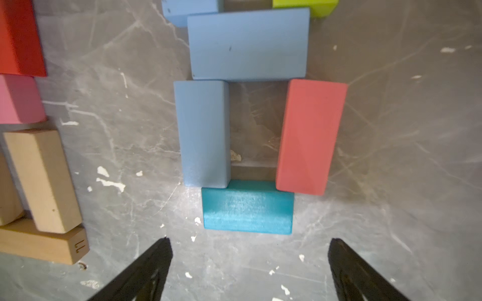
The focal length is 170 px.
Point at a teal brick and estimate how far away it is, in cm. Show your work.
Position in the image: (247, 209)
Endpoints: (202, 203), (293, 208)
Size in the image = √((293 − 202)² + (208 − 203)²) = 91 px
True size ≈ 5.9 cm
Distance = focal length × true size / size in the image = 170 × 5.9 / 91 = 11.0 cm
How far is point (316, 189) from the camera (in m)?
0.102
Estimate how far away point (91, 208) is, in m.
0.140
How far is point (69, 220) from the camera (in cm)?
13.4
